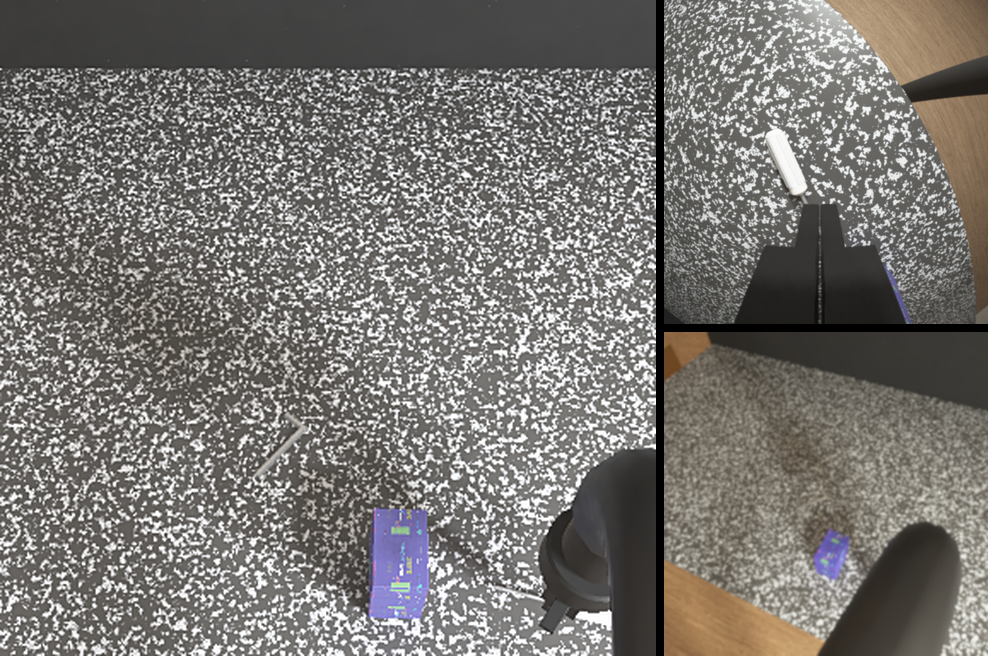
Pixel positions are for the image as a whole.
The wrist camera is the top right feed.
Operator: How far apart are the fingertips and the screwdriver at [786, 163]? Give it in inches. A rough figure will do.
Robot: 2
